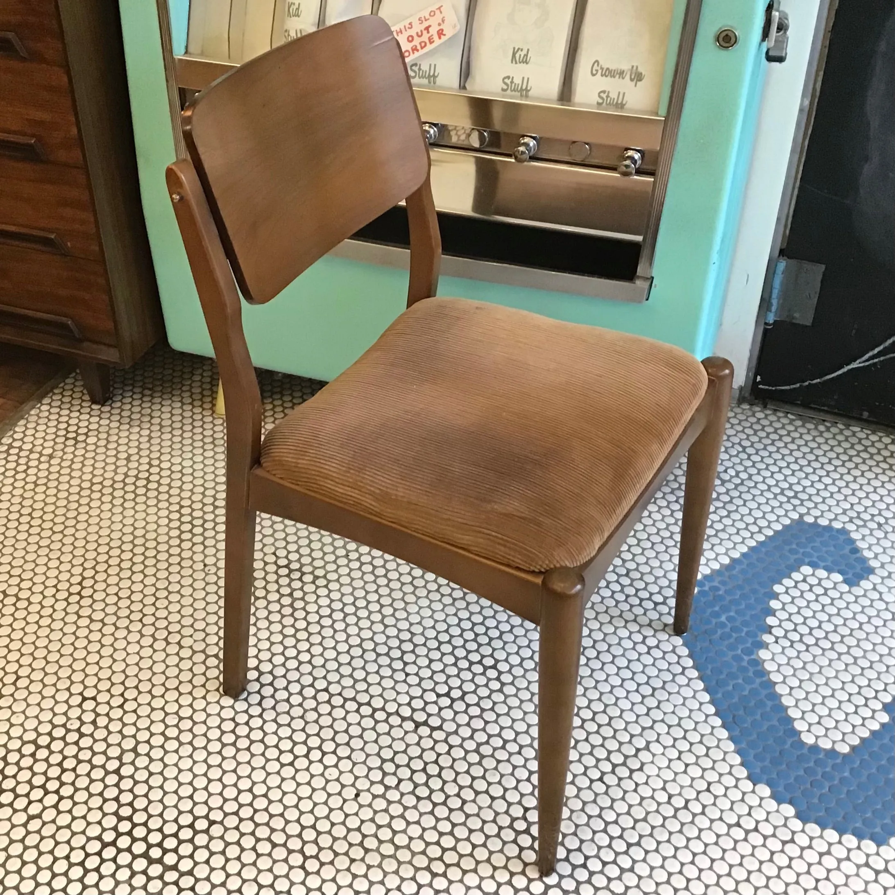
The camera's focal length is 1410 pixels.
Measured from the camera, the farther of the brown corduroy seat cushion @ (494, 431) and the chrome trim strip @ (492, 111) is the chrome trim strip.
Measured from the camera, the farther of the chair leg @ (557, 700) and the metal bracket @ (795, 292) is the metal bracket.
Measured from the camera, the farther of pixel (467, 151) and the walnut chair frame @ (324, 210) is pixel (467, 151).
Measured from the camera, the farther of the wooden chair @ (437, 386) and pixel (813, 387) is pixel (813, 387).
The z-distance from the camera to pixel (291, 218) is 161 centimetres.
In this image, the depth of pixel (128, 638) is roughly 200 centimetres.
